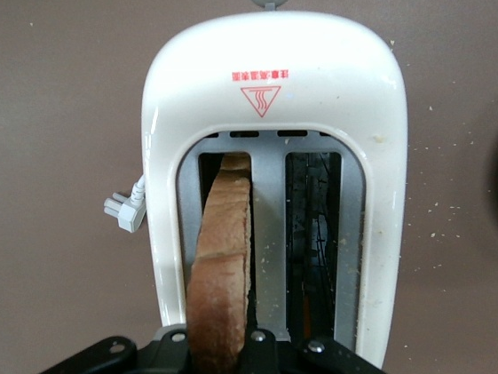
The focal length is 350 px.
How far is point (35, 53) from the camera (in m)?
0.321
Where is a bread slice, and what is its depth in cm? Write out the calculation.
Position in the image: (220, 280)
Opposite edges: (192, 268), (248, 274)
Size in the image = √((248 - 192)² + (274 - 268)²) = 56 px
Physical size ≈ 2.0 cm
Depth = focal length · physical size / size in the image = 350 · 2.0 / 56 = 12.5 cm
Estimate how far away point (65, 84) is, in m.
0.326
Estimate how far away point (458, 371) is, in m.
0.361
